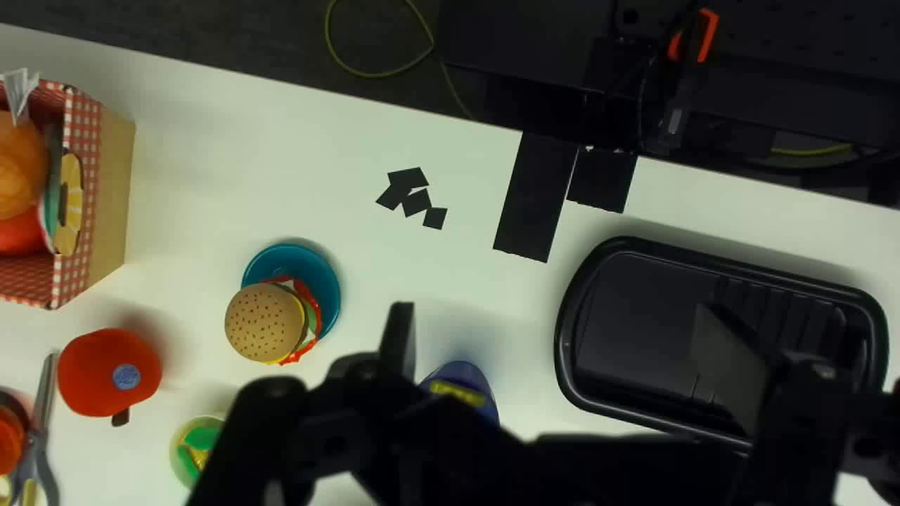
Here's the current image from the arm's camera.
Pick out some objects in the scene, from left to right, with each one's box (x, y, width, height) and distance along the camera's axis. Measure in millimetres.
- orange toy fruit: [0, 111, 49, 109], 411 mm
- red checkered box: [0, 80, 135, 229], 443 mm
- orange toy fruit: [0, 206, 49, 50], 475 mm
- gray scissors: [9, 353, 50, 153], 544 mm
- orange toy fruit: [58, 328, 104, 89], 462 mm
- toy hamburger: [225, 283, 96, 82], 432 mm
- blue cup: [241, 244, 99, 95], 484 mm
- black tape piece: [376, 167, 53, 43], 474 mm
- black tape piece: [402, 189, 29, 28], 473 mm
- black tape piece: [423, 207, 24, 23], 473 mm
- black tape piece: [494, 133, 84, 129], 457 mm
- black plastic tray: [555, 237, 333, 212], 456 mm
- black tape piece: [567, 147, 70, 66], 450 mm

